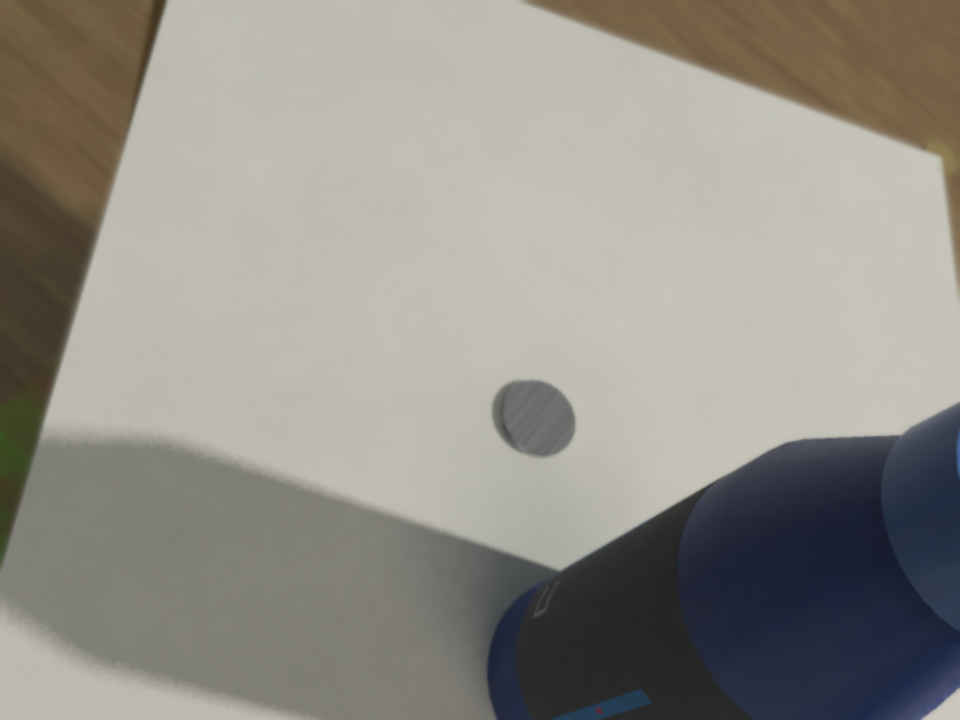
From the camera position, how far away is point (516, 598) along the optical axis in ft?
0.791

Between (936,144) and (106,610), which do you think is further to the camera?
(936,144)

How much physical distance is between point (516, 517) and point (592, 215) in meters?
0.086

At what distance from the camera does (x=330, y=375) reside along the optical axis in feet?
0.807

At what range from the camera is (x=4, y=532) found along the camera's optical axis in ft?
1.986

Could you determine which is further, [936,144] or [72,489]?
[936,144]

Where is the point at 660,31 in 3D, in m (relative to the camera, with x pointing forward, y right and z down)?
(1.877, 0.296, -0.539)

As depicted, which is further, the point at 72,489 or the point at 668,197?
the point at 668,197

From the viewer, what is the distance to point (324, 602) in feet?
0.739

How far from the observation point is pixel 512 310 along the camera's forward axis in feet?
0.889

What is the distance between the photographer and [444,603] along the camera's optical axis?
0.769ft

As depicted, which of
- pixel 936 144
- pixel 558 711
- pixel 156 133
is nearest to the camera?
pixel 558 711

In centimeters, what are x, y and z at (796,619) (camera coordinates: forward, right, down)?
(15.0, 4.2, 3.4)

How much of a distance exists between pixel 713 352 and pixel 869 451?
0.453 feet

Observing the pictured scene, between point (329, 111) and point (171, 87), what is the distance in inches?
1.46

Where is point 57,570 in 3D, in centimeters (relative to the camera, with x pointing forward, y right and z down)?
(20.9, -7.7, 3.8)

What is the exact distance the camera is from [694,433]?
276mm

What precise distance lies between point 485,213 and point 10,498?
433 mm

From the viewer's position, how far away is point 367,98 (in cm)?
28.1

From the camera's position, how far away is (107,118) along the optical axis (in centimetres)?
142.2

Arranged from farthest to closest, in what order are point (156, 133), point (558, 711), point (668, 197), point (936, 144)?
1. point (936, 144)
2. point (668, 197)
3. point (156, 133)
4. point (558, 711)

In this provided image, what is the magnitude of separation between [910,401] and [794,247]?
52 millimetres

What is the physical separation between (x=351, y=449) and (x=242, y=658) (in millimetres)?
49
